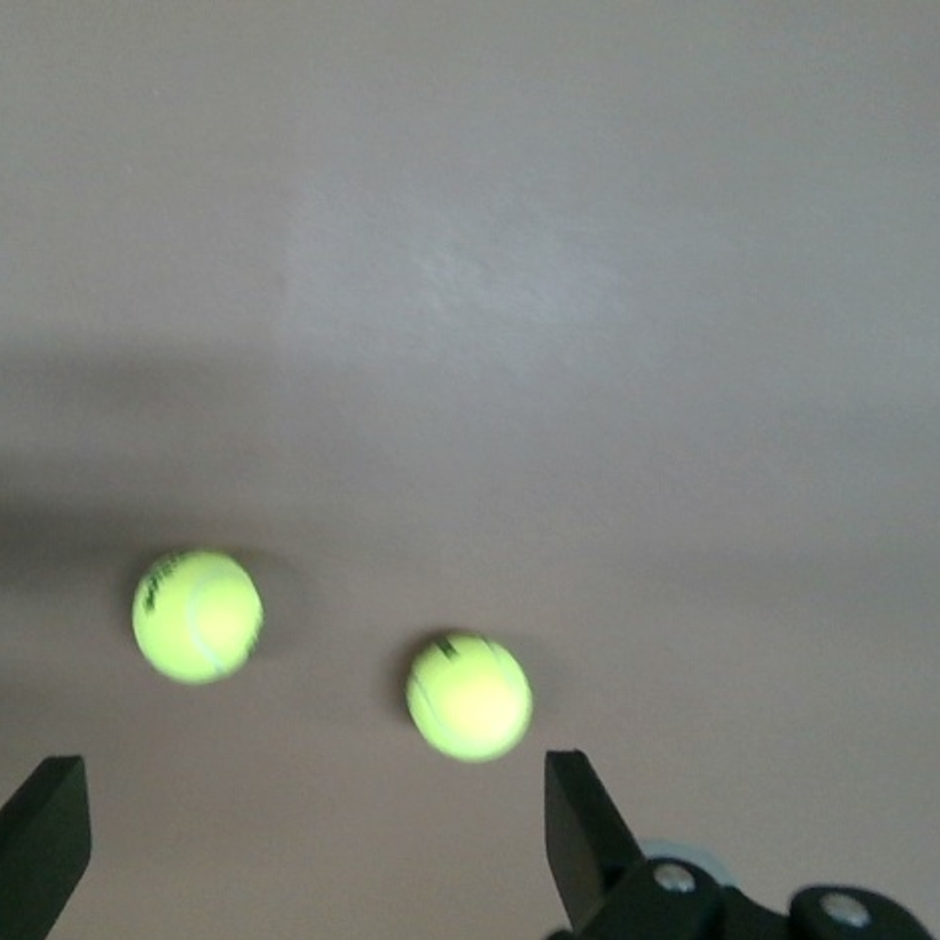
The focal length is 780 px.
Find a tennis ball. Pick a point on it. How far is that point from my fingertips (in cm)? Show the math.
Where the fingertips would meet: at (317, 768), depth ≈ 16.4 cm
Tennis ball: at (195, 611), depth ≈ 38.4 cm
Ahead = object depth − fingertip depth = 38.4 − 16.4 = 22.0 cm
Right of the fingertips ≈ -7.5 cm
Down from the fingertips ≈ 0.3 cm
Straight-line distance = √(ahead² + right² + down²) = √(22.0² + (-7.5)² + 0.3²) = 23.2 cm
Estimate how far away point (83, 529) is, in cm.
43.0
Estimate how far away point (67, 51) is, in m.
0.383
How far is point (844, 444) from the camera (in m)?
0.457
